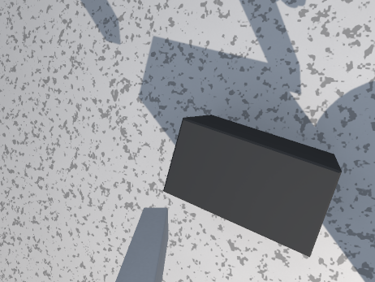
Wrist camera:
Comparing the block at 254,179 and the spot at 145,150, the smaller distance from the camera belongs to the block at 254,179.
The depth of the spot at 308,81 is 14.6 centimeters.
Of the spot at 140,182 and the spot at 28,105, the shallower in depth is the spot at 140,182.
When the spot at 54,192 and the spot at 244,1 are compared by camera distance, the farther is the spot at 54,192.
